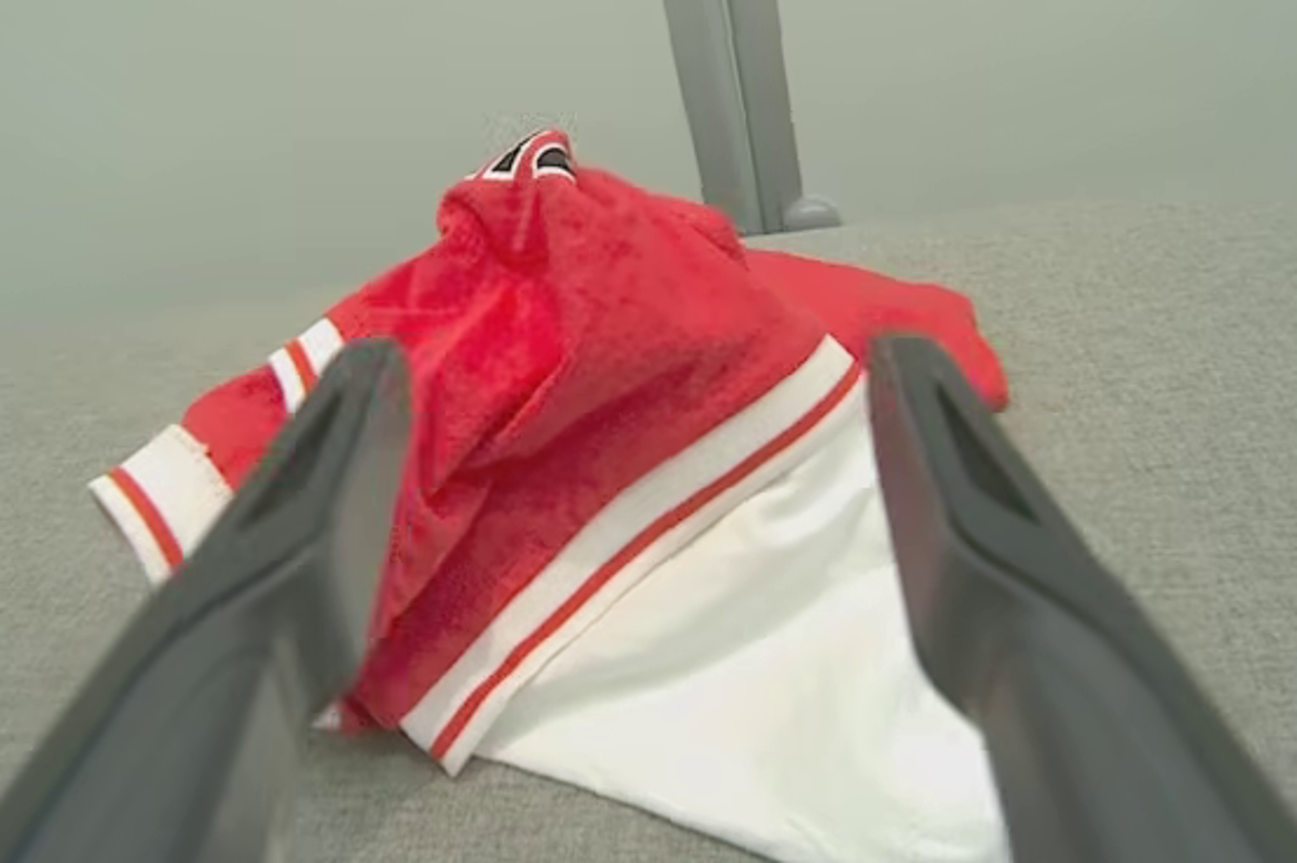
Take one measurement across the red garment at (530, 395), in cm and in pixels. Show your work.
Real size ~ 9.5 cm
Edge pixels: (431, 247), (647, 569)
Size in pixels = sqrt((647 - 431)**2 + (569 - 247)**2) = 388 px
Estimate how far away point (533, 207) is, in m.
0.28
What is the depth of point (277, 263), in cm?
91.1
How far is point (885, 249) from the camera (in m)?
0.47
